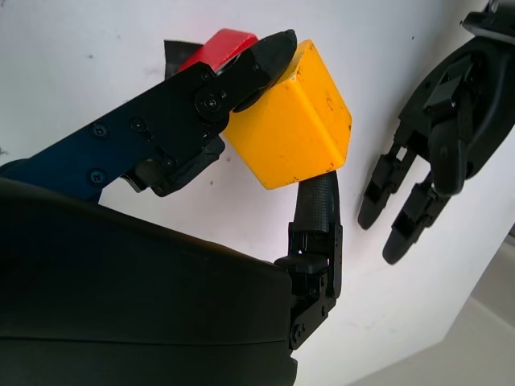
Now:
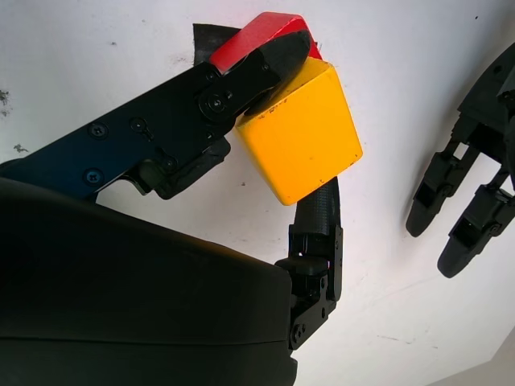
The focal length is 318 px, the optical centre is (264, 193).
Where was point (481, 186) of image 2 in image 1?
[416, 184]
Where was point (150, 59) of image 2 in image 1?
[124, 71]
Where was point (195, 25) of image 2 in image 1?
[165, 41]
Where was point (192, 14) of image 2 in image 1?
[163, 31]
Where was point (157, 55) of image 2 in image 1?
[131, 68]
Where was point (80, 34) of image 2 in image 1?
[60, 48]
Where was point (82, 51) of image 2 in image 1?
[62, 63]
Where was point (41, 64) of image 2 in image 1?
[23, 74]
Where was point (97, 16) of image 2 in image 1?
[77, 32]
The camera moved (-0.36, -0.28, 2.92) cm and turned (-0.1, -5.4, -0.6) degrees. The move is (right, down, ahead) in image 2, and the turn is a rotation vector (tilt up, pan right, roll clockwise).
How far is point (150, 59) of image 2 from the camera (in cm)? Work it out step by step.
In image 1: (124, 71)
Lens distortion: small
Corrected for the turn = (124, 71) rotated by (0.1, 5.4, 0.6) degrees = (160, 73)
Parallax in y = 73 - 59 = 14 px
Pixels from centre = 73 - 193 = -120 px
Depth = (focal length × move down - pixels from centre × move ahead) / parallax = (318 × (-0.28) - (-120) × 2.92) / 14 = (-89.04 - (-350.4)) / 14 = 261.36 / 14 = 18.7 cm
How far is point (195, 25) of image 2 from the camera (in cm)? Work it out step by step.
In image 1: (165, 41)
Lens distortion: small
Corrected for the turn = (165, 41) rotated by (0.1, 5.4, 0.6) degrees = (199, 43)
Parallax in y = 43 - 25 = 18 px
Pixels from centre = 43 - 193 = -150 px
Depth = (focal length × move down - pixels from centre × move ahead) / parallax = (318 × (-0.28) - (-150) × 2.92) / 18 = (-89.04 - (-438)) / 18 = 348.96 / 18 = 19.4 cm
